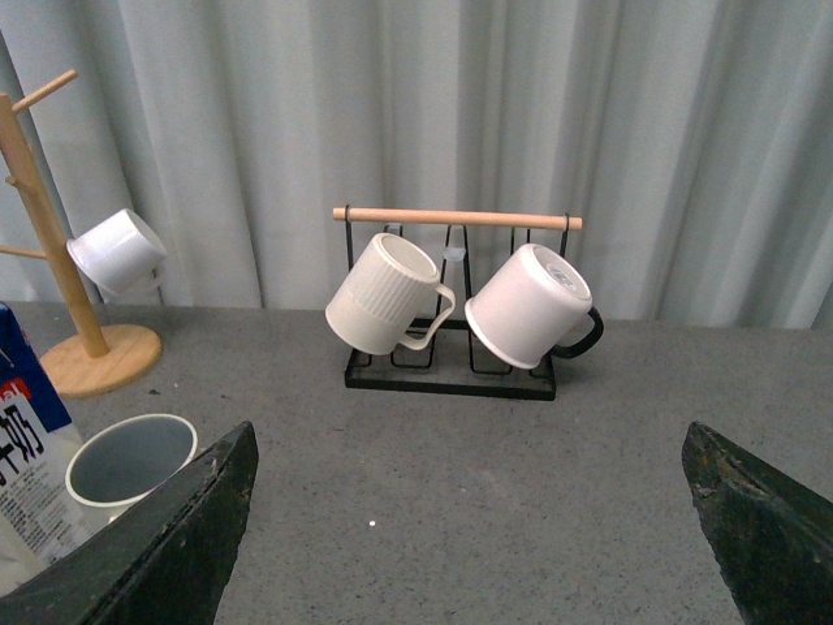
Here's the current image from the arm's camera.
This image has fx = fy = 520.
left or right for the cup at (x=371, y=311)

left

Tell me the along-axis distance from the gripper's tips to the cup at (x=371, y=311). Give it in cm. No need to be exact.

35cm

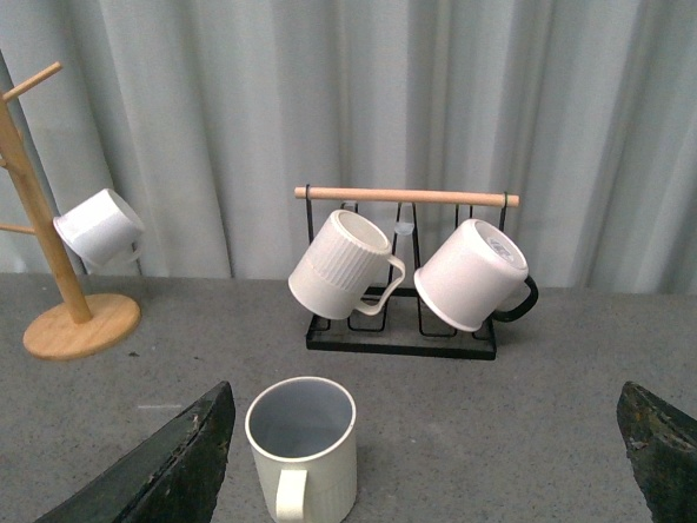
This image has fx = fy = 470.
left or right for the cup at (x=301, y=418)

left

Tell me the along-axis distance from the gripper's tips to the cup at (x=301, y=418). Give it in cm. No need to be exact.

21cm

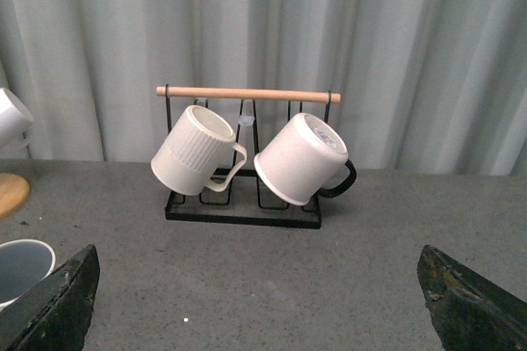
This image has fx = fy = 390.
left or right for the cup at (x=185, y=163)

left

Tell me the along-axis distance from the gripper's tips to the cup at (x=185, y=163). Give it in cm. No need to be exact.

35cm

